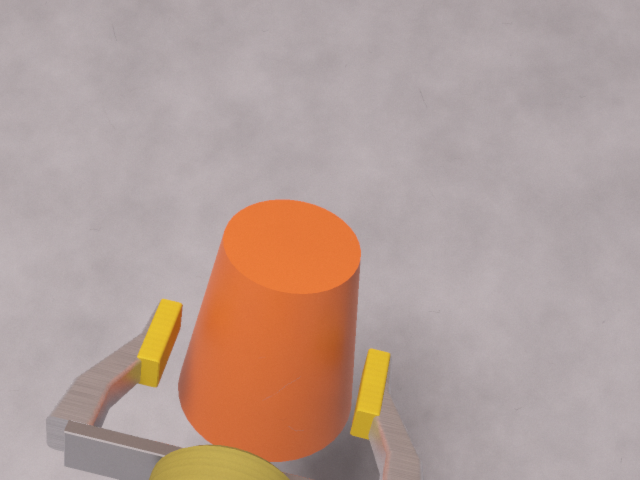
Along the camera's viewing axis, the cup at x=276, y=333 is 42.0 cm out.
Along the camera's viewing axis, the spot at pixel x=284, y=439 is 45.4 cm out.
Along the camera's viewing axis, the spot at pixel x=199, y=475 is 36.3 cm out.
